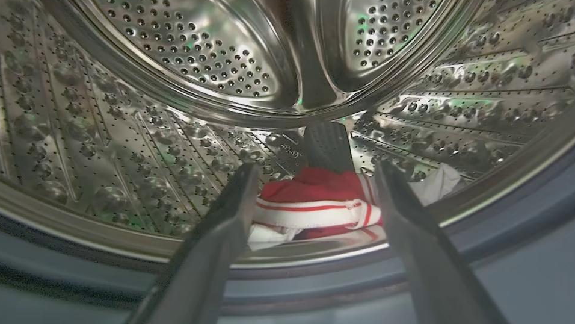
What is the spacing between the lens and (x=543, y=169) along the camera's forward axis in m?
0.154

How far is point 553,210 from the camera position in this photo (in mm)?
142

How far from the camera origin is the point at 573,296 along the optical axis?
120 mm

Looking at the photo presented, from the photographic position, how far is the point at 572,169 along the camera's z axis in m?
0.140

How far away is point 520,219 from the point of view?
0.155 m
